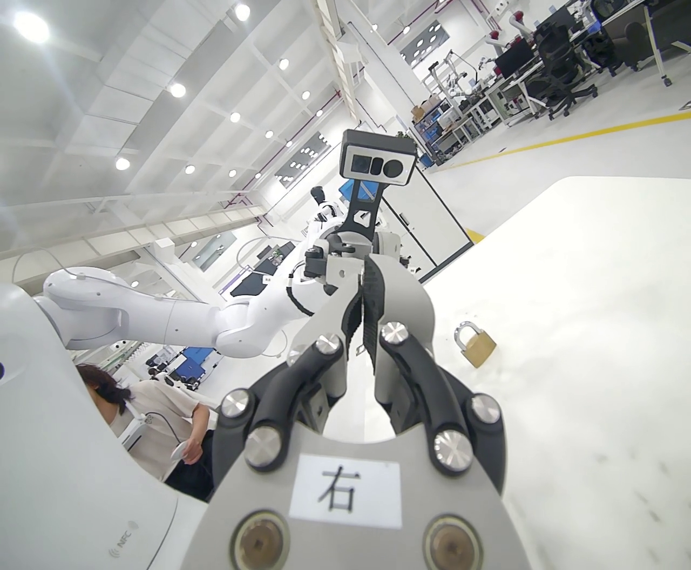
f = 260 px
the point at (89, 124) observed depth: 2.7m
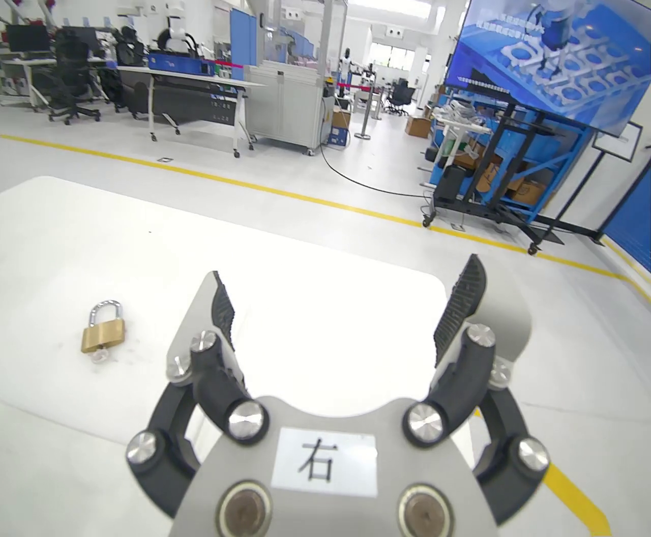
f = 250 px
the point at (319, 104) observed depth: 3.0m
